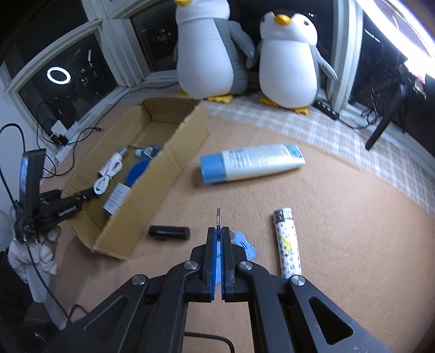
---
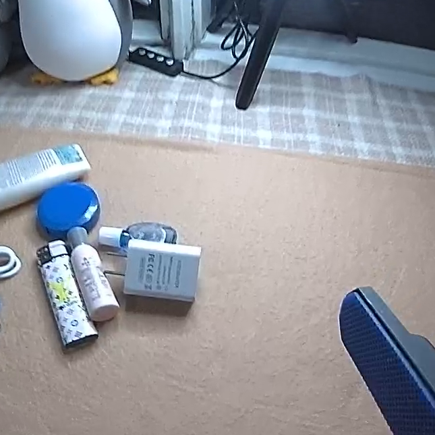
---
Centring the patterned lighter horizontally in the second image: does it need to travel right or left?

right

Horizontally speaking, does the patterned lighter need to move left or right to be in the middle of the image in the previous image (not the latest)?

left

